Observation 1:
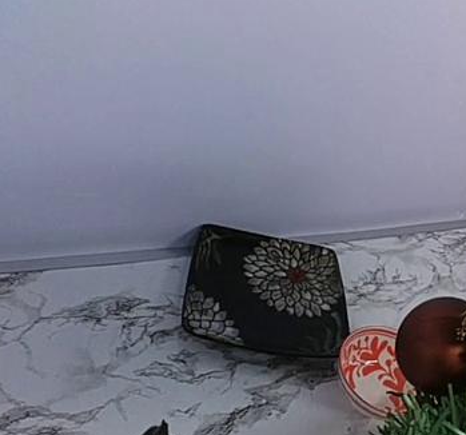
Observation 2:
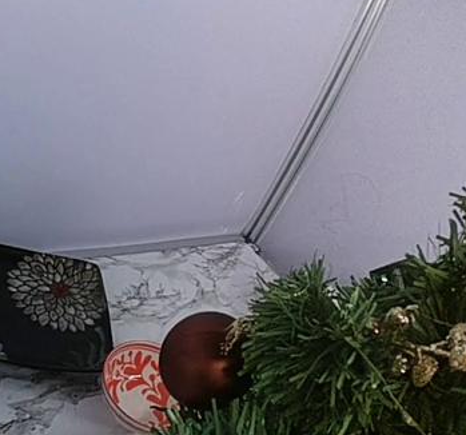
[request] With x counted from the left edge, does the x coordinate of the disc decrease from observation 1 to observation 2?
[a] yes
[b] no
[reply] a
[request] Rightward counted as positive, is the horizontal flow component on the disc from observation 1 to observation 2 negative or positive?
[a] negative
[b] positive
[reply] a
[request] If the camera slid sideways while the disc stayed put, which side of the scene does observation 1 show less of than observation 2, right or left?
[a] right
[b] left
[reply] a
